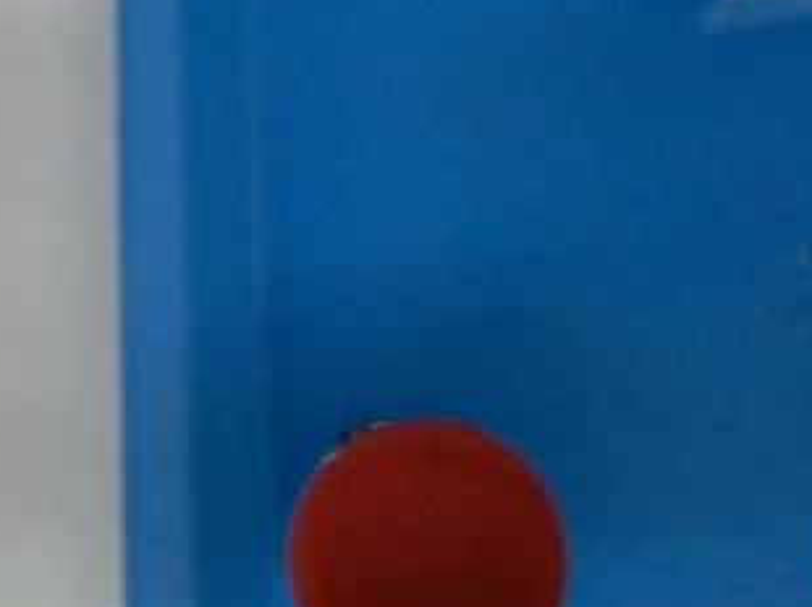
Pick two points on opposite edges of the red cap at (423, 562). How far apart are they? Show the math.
Physical size: about 3.8 cm
Opposite edges: (286, 562), (567, 562)
Size in pixels = 567 - 286 = 281 px
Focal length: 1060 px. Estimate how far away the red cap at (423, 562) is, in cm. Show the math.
Distance = focal length * physical size / size in pixels = 1060 * 3.8 / 281 = 14.3 cm
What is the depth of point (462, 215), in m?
0.230
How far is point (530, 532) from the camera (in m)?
0.143
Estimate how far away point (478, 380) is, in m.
0.222
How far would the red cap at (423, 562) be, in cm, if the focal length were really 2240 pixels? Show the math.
Distance = focal length * physical size / size in pixels = 2240 * 3.8 / 281 = 30.3 cm
